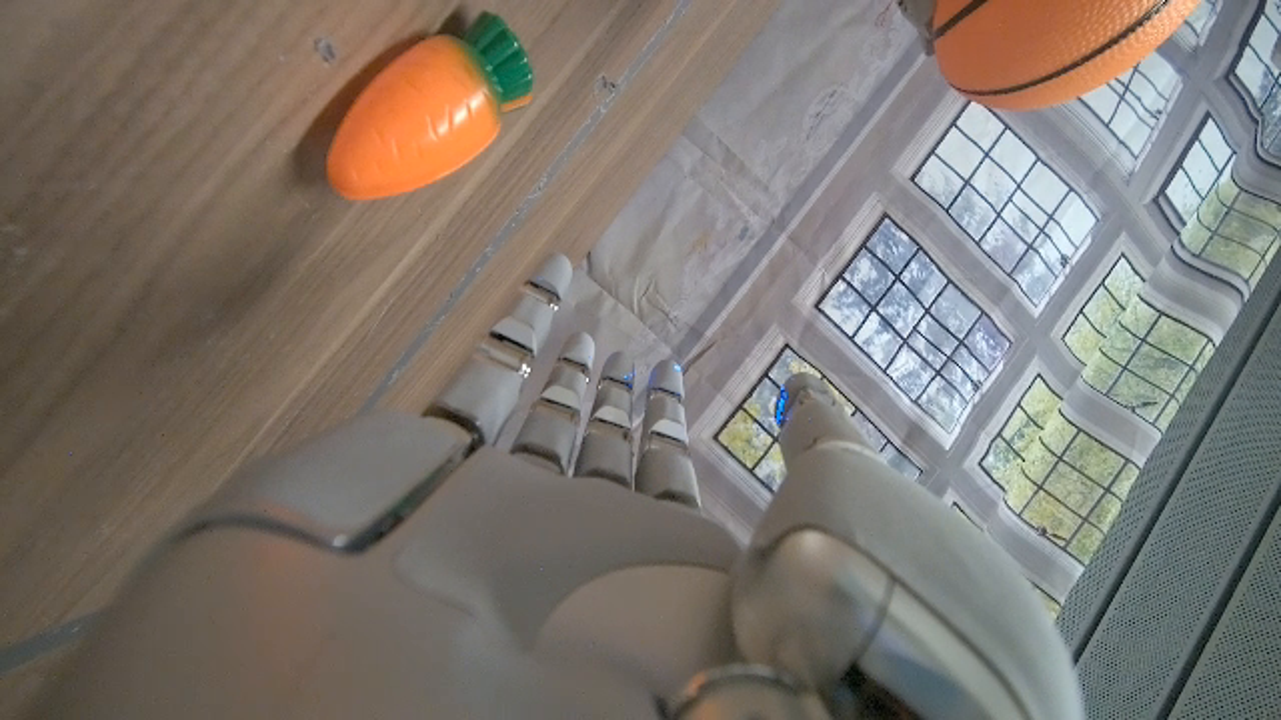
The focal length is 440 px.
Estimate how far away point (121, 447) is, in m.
0.18
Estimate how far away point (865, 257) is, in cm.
63.7
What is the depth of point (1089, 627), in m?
1.16
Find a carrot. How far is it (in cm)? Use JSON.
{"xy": [421, 123], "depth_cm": 16.6}
